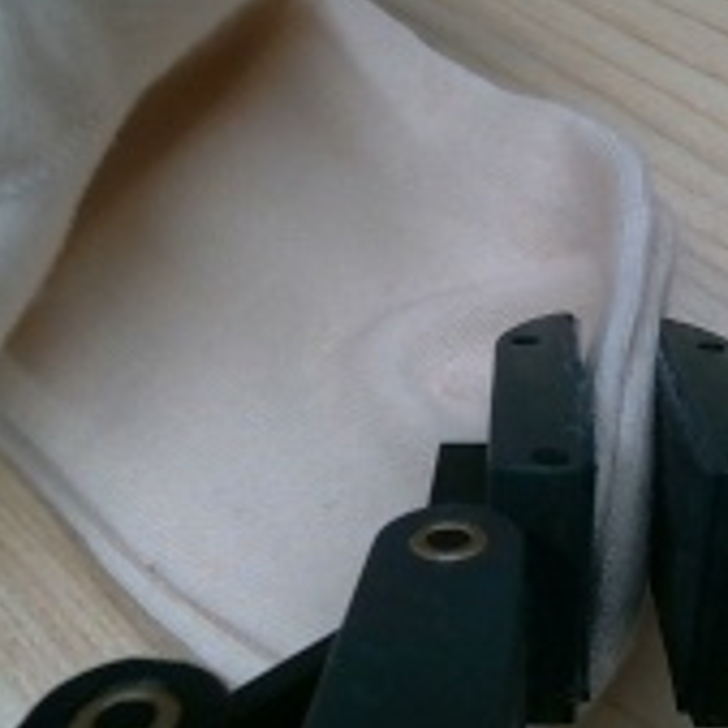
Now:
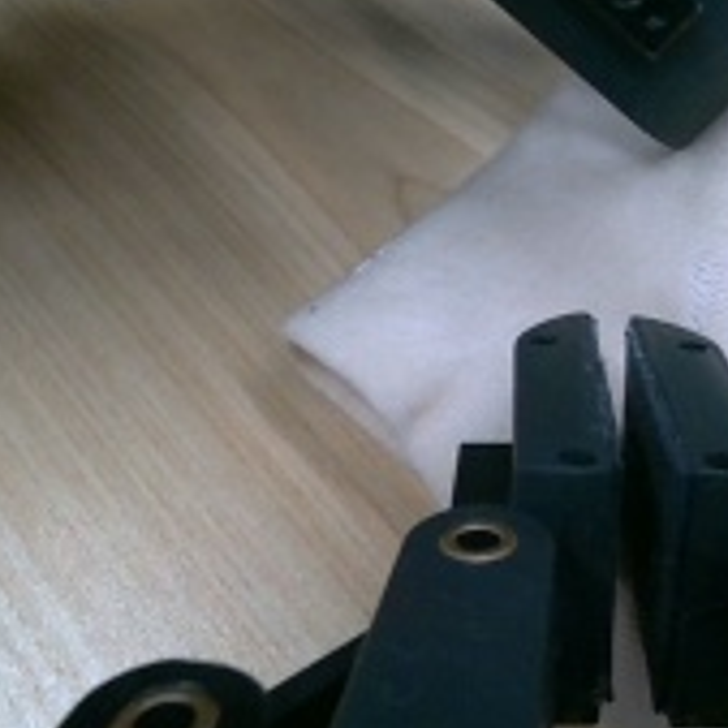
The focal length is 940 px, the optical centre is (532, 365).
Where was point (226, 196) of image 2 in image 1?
out of view
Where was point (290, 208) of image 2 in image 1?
out of view
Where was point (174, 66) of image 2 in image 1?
out of view
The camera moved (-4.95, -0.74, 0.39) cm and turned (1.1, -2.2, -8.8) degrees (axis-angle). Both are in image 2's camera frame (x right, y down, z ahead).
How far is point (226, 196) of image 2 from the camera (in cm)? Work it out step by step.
In image 1: out of view, so can't triangulate
Estimated depth ≈ 14.5 cm
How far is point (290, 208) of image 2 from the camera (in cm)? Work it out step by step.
In image 1: out of view, so can't triangulate
Estimated depth ≈ 14.3 cm
